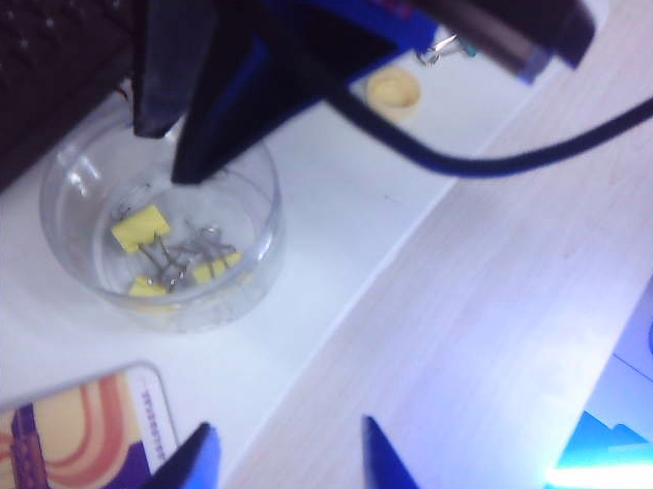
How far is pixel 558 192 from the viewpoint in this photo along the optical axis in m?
0.35

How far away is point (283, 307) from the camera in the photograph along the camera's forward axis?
0.832 ft

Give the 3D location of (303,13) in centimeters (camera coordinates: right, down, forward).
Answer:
(-0.6, -6.0, 12.3)

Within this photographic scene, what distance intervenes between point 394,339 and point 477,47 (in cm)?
24.6

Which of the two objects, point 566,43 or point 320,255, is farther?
point 320,255

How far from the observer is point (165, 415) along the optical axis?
232 millimetres

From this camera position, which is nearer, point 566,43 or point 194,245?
point 566,43

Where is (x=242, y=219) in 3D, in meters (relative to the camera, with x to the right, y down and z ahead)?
(-0.048, -0.014, 0.268)

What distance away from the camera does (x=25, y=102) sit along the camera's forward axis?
10.32 inches

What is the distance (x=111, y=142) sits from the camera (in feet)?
0.75

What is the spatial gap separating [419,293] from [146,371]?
177mm

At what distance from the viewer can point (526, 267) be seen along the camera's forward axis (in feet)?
1.08

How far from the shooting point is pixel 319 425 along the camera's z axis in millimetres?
288

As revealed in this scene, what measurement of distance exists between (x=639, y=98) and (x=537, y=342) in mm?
231

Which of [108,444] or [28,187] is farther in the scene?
[28,187]

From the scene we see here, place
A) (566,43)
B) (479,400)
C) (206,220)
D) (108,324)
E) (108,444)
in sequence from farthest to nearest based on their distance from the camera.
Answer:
(479,400)
(206,220)
(108,324)
(108,444)
(566,43)

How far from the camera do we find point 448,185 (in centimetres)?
28.5

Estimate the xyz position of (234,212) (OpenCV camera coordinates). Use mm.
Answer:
(-53, -18, 269)

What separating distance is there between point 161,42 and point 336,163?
15.6 cm

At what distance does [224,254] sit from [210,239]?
1.2 centimetres

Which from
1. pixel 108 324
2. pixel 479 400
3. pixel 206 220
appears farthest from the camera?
pixel 479 400

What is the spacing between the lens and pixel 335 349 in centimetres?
30.4

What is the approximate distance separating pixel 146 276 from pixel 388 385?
16.0cm
